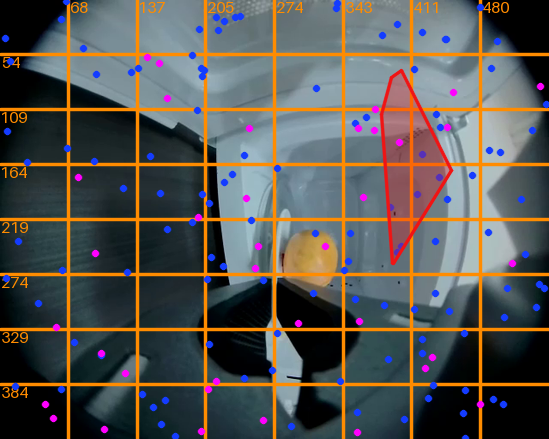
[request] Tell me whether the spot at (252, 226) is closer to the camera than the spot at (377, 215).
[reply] yes
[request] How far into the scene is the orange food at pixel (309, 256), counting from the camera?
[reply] 12.6 centimetres
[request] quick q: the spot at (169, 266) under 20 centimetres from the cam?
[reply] yes
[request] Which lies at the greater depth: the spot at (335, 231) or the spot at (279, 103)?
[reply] the spot at (335, 231)
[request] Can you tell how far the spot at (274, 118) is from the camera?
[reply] 8.7 centimetres
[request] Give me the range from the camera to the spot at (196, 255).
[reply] 10.8 centimetres
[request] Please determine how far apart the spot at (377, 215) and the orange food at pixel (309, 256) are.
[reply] 21.4 centimetres
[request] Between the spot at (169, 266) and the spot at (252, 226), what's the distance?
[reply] 7.8 centimetres
